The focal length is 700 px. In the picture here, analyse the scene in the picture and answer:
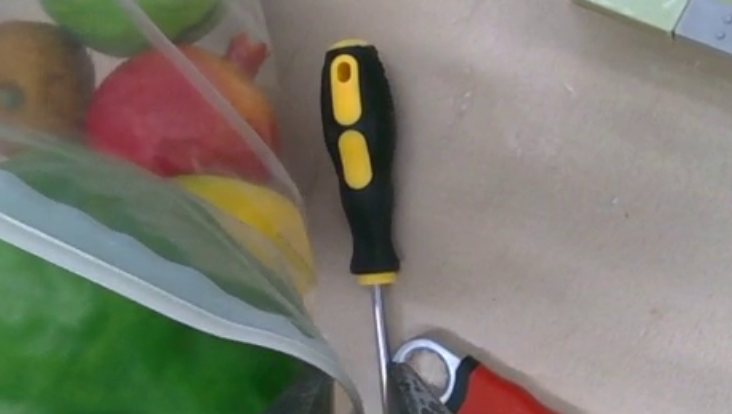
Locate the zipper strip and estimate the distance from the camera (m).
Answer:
[64,251], 0.128 m

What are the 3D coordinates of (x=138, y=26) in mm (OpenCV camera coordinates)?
(-77, -61, 232)

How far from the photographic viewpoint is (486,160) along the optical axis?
11.38 inches

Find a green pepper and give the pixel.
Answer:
(45, 350)

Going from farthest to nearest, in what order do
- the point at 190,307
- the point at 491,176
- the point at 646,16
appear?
the point at 491,176 → the point at 646,16 → the point at 190,307

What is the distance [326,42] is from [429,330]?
0.140m

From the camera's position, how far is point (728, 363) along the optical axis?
0.815ft

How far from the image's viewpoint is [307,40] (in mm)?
328

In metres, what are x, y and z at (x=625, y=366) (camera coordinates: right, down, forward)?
(0.099, 0.061, 0.264)

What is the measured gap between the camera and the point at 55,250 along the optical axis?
128 mm

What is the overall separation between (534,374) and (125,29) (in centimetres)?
20.1

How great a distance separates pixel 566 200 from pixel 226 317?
0.176m

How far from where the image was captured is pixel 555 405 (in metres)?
0.275

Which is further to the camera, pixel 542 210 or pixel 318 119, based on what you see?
pixel 318 119

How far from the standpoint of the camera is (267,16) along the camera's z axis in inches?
13.31

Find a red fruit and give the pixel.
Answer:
(173,109)

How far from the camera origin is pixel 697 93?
0.254 metres

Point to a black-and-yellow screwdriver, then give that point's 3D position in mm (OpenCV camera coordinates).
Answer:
[357,159], at (-4, -20, 287)

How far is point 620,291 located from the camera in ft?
0.869

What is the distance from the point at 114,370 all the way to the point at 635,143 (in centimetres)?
20.3

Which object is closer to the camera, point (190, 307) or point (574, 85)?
point (190, 307)
